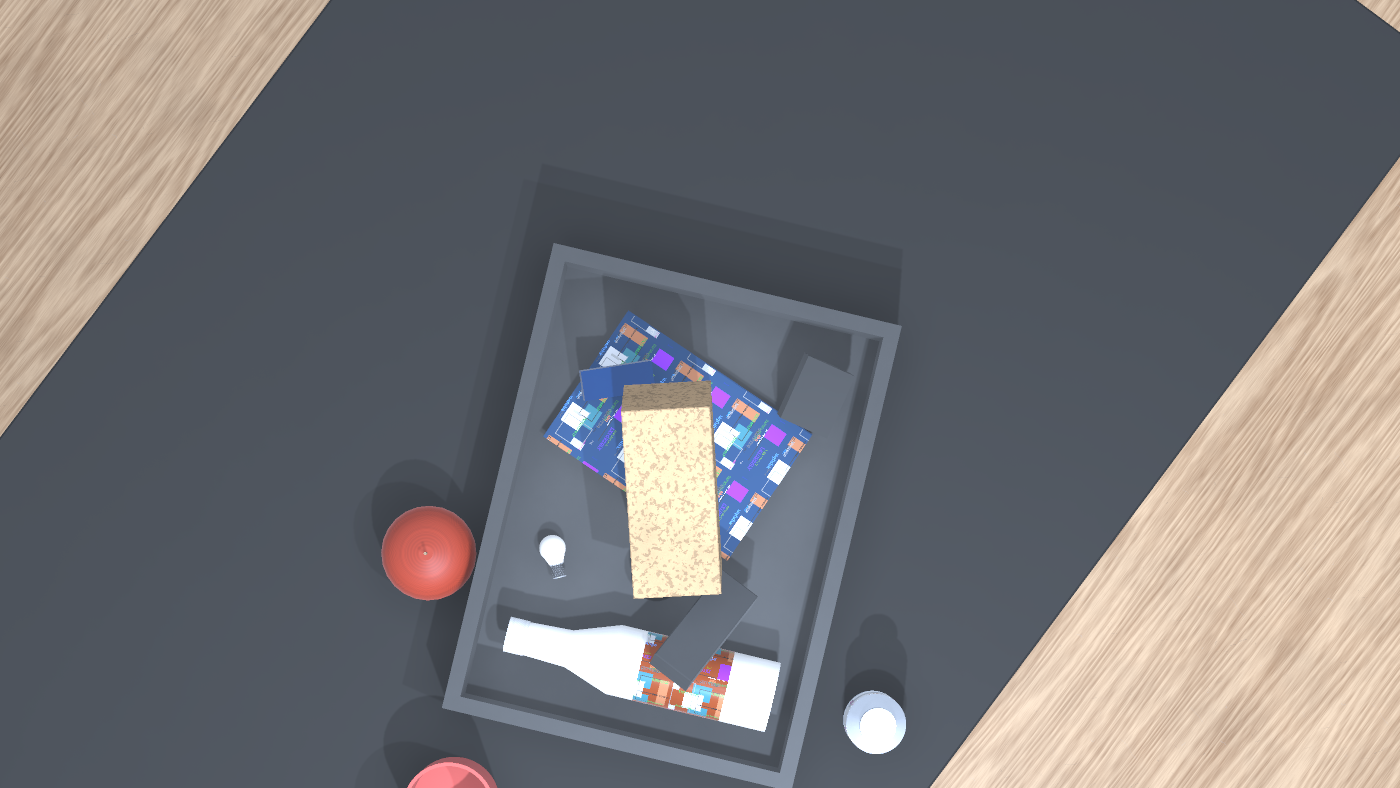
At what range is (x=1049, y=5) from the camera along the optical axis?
3415 mm

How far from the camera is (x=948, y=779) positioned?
161.23 inches

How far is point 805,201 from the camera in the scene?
134.22 inches

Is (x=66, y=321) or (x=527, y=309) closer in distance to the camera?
(x=527, y=309)

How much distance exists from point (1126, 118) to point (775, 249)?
322 mm

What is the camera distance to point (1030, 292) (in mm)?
3407

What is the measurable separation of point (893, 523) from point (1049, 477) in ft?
0.46

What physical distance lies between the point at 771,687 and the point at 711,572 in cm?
13.2

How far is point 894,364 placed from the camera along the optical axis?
3.40 m

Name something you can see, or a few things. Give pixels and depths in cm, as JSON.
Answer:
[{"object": "bottle", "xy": [874, 722], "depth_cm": 328.5}]

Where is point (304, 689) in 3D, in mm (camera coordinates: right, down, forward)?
(-338, 252, 3395)

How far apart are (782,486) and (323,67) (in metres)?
0.53

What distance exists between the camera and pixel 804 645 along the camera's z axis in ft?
11.13

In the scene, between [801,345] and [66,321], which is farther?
[66,321]

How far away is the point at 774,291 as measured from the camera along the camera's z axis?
11.176 ft

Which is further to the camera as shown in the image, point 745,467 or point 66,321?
point 66,321

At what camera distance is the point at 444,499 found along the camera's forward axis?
3.40 m

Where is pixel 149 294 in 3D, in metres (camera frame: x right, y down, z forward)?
(-0.472, -0.085, 3.406)
